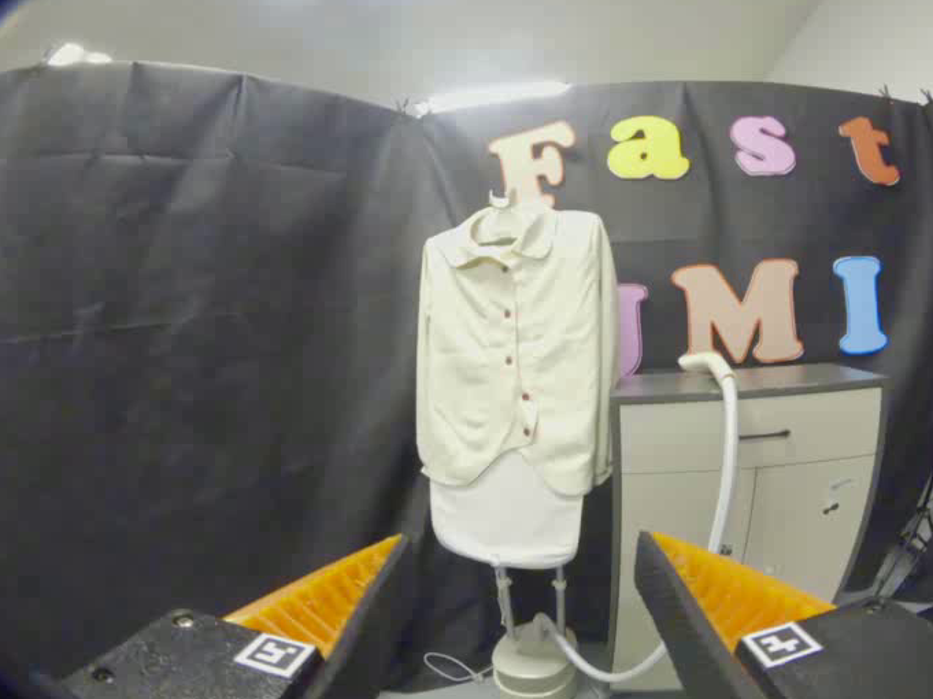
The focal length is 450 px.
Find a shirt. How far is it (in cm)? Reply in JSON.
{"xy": [518, 306], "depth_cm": 85.3}
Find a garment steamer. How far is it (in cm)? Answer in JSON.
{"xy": [537, 662], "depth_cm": 97.4}
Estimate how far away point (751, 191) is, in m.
1.015
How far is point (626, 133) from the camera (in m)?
1.084
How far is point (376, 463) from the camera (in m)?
0.972
